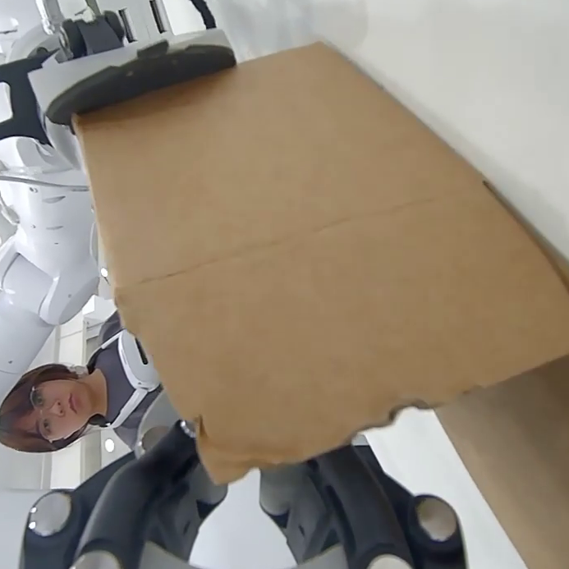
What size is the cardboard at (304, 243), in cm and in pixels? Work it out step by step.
True span: about 7.7 cm
Endpoints: (122, 316), (478, 174)
Apparent span = sqrt((478 - 122)^2 + (316 - 174)^2) = 383 px
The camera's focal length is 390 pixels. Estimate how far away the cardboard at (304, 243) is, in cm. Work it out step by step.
Depth = focal length * true span / apparent span = 390 * 7.7 / 383 = 7.8 cm
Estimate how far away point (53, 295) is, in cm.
46.8
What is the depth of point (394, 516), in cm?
6.4
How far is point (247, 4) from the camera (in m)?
0.18
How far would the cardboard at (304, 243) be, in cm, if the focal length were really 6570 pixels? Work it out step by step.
Depth = focal length * true span / apparent span = 6570 * 7.7 / 383 = 132.1 cm
